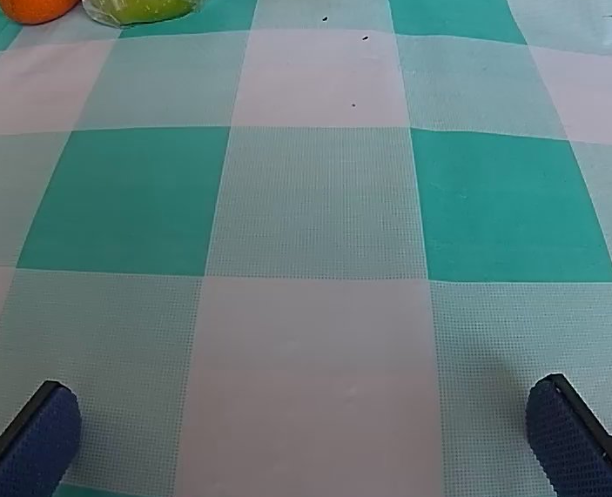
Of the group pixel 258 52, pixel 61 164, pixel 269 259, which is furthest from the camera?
pixel 258 52

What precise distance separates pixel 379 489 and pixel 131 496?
54mm

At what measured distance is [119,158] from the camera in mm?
163

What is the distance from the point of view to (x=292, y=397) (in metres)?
0.118

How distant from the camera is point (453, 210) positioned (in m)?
0.149

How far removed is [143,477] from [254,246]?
0.216 feet

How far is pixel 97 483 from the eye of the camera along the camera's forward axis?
0.346 ft

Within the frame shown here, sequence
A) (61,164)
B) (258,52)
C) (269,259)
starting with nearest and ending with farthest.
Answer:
(269,259) → (61,164) → (258,52)

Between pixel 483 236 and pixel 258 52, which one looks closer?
pixel 483 236

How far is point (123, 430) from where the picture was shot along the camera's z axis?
113 millimetres

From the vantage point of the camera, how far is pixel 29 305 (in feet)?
0.433

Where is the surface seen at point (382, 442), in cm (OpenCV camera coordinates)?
(1.7, 4.3, 11.2)

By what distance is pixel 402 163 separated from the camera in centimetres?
15.9

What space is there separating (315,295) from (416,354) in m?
0.029

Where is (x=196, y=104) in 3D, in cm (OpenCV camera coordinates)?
(-3.8, -4.9, 17.7)

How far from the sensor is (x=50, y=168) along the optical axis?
0.161 m

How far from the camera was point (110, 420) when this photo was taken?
0.115 meters

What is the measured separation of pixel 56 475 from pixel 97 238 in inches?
2.78

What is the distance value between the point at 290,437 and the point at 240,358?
0.074ft

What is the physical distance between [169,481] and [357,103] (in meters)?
0.130

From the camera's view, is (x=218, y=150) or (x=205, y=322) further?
(x=218, y=150)

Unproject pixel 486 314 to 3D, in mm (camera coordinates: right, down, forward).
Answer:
(45, 17, 129)

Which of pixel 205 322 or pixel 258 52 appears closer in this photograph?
pixel 205 322
